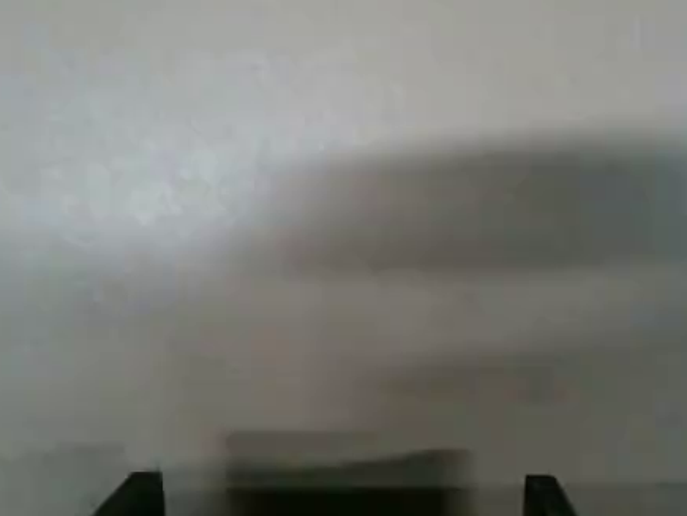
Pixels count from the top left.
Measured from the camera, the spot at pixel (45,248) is 17cm away.
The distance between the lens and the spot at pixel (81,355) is 17cm.
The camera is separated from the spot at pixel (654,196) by 15cm.
